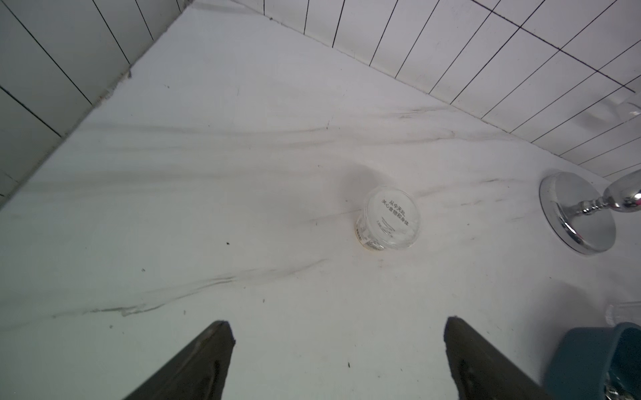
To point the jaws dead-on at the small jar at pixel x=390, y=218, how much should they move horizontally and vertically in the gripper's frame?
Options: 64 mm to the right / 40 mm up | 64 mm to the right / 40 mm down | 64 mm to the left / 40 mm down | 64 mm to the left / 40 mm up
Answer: 64 mm to the right / 40 mm down
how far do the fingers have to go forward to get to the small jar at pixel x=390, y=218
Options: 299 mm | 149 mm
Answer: 149 mm
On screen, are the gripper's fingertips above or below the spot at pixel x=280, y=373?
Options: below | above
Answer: above
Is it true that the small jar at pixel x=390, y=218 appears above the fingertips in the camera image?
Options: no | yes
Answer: yes
